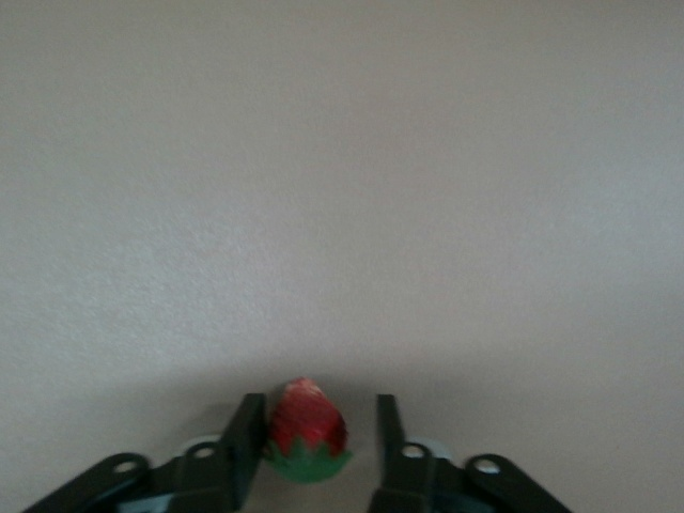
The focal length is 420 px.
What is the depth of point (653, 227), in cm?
22.3
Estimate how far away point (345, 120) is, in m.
0.196
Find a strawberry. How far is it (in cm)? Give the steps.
Location: (307, 430)
Edge pixels: (277, 404), (335, 472)
Apparent size = sqrt((335 - 277)^2 + (472 - 404)^2) = 89 px
Real size: about 3.1 cm
Depth = focal length * real size / apparent size = 420 * 3.1 / 89 = 14.6 cm
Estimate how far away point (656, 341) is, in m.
0.210
